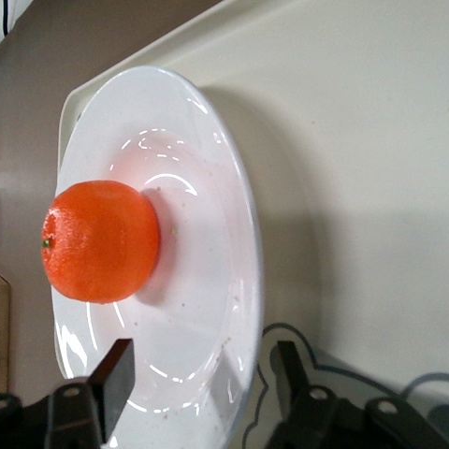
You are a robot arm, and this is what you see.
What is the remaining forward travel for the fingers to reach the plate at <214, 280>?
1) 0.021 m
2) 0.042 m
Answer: 1) 0.021 m
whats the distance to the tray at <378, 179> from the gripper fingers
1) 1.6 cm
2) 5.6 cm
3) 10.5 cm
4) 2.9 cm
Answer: 3) 10.5 cm
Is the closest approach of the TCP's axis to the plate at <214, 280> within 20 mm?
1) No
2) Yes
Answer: 1) No
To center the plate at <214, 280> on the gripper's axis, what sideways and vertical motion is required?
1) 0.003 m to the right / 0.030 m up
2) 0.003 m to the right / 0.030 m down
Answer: 1) 0.003 m to the right / 0.030 m up
